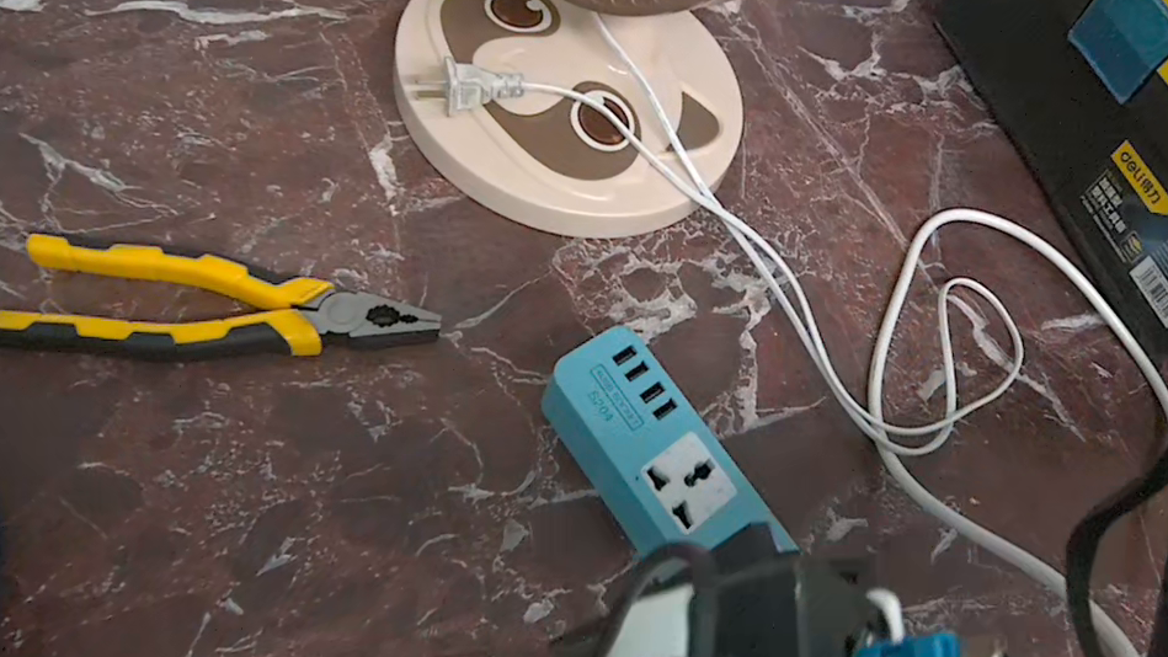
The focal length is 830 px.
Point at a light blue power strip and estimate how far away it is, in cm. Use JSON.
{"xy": [633, 436], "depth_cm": 37.8}
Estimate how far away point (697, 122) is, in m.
0.524
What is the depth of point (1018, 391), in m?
0.510
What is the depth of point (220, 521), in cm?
33.3
